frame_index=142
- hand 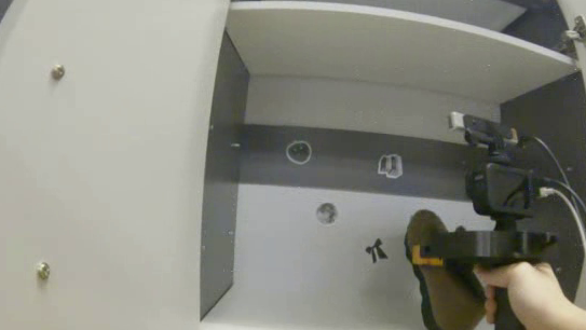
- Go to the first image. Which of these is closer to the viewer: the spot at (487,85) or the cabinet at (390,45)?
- the cabinet at (390,45)
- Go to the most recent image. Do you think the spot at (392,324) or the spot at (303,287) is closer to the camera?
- the spot at (392,324)
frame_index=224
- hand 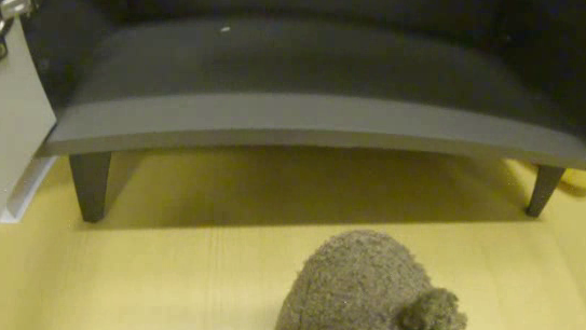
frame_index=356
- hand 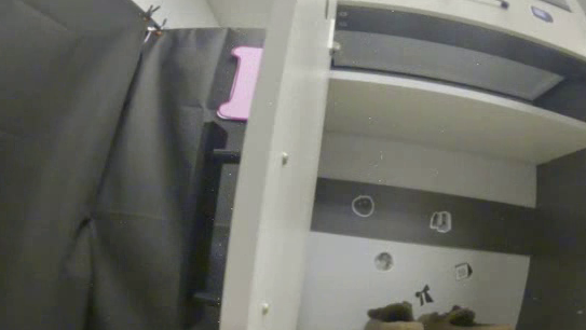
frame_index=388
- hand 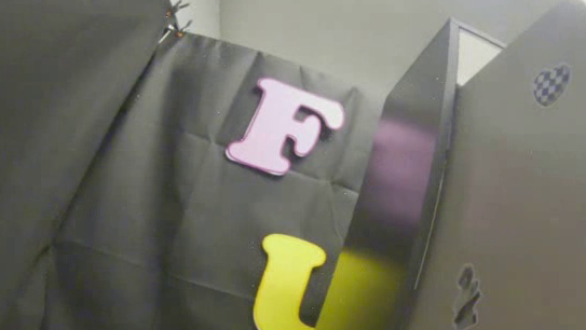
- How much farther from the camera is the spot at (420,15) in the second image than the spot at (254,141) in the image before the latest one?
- 21.1 cm
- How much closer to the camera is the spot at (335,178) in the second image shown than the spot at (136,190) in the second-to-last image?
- 73.4 cm
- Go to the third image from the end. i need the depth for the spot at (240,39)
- 28.0 cm
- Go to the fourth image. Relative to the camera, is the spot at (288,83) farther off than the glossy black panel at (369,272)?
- yes
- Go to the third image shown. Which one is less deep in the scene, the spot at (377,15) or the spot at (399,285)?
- the spot at (377,15)
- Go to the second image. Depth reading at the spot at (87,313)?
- 19.6 cm
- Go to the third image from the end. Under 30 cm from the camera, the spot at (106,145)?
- yes
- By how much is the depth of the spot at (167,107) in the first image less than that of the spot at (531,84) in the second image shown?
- 5.8 cm
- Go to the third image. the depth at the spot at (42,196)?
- 81.4 cm
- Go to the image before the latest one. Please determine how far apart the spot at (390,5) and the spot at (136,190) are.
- 94.9 cm
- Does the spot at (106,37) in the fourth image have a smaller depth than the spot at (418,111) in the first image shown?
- no
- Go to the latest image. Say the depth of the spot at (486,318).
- 22.2 cm
